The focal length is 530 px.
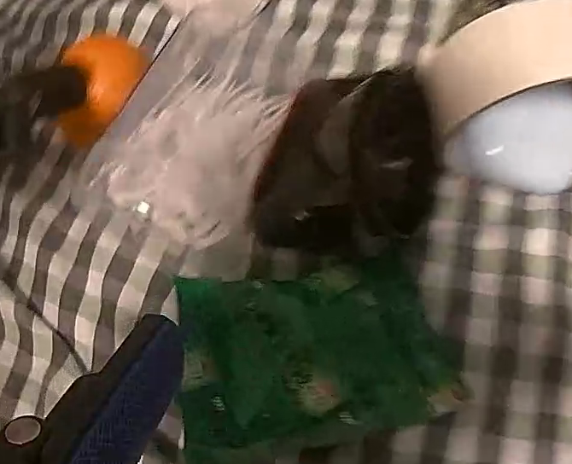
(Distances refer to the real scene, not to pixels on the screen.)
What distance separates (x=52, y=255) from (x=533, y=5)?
0.684 ft

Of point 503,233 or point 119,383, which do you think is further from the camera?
point 503,233

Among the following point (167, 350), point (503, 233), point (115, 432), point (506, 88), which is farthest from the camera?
point (503, 233)

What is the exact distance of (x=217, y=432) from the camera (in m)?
0.16

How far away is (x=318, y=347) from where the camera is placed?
16.5 centimetres

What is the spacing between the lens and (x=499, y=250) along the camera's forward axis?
0.19 metres

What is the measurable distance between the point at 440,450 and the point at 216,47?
7.88 inches

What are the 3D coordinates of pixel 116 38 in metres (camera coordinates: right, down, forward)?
(-0.077, -0.081, 0.212)

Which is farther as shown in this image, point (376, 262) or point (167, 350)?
point (376, 262)

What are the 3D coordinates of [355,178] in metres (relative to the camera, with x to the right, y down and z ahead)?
(0.023, -0.018, 0.172)

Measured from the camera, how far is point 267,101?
0.22 meters

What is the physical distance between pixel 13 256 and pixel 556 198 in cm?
23.5

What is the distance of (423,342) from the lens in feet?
0.55

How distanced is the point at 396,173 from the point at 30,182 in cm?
17.3

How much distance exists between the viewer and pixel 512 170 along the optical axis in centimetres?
17.5

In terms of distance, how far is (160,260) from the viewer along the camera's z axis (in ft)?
0.68

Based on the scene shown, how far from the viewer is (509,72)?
0.14 meters

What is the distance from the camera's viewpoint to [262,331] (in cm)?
16.8

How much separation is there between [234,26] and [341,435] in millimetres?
185

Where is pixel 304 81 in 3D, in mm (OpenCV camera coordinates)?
(7, -66, 226)

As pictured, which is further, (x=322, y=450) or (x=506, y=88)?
(x=322, y=450)

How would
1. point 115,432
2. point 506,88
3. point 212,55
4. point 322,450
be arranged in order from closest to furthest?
point 115,432
point 506,88
point 322,450
point 212,55
